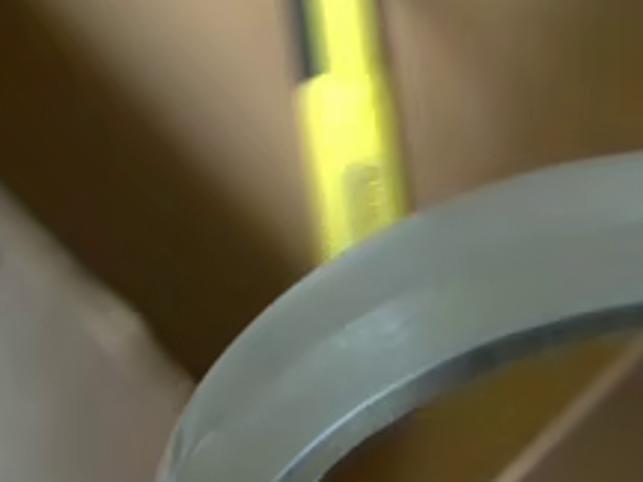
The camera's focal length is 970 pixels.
Question: How far off is the surface at <55, 284> from whoever took this picture?
A: 3 in B: 2 in C: 11 in D: 6 in
Answer: C

Question: How much farther away does the surface at <135, 84> sit than the surface at <424, 373>?
A: 8 in B: 5 in
Answer: A

Question: How far back from the lens is the surface at <150, 465>?
A: 66 in B: 12 in C: 37 in D: 21 in
Answer: B

Question: How far into the scene is the surface at <519, 227>, counting from the camera?
A: 3 in B: 2 in C: 11 in D: 6 in
Answer: A

Question: How far apart are the surface at <123, 257> and the surface at <55, 284> in real space, point to point in inches? A rough figure will do.
Answer: 1 in

